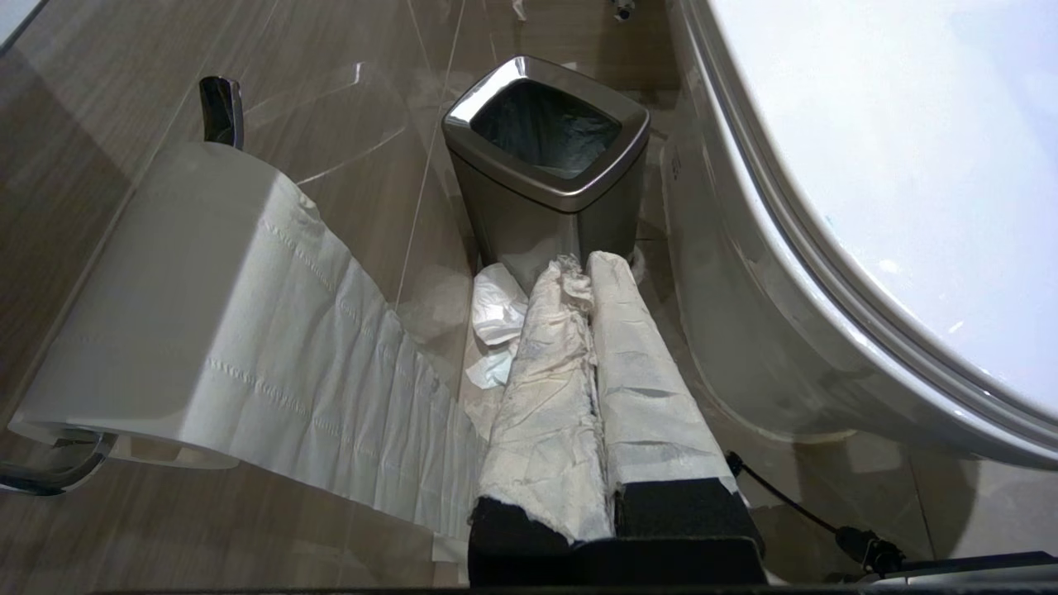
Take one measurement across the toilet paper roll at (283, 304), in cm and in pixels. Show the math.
Physical size: about 10.2 cm
Endpoints: (243, 460), (311, 200)
Size in pixels = sqrt((311 - 243)^2 + (460 - 200)^2) = 269 px
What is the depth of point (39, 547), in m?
0.206
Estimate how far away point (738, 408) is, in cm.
70.2
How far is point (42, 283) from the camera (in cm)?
20.2
